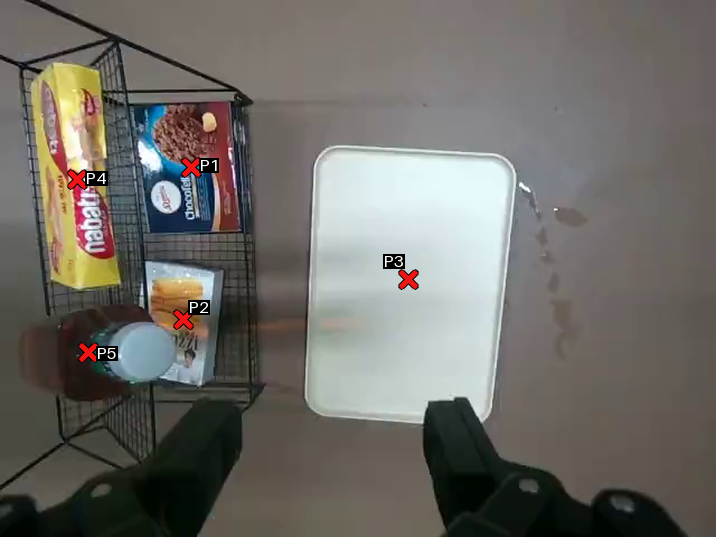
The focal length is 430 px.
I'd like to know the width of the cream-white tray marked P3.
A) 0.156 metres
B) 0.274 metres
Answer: B)
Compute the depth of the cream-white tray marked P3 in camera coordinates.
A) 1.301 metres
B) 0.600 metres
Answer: B)
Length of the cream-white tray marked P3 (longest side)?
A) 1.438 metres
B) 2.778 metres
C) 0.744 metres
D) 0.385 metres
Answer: D)
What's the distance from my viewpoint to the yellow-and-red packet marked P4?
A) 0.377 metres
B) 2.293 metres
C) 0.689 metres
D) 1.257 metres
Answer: A)
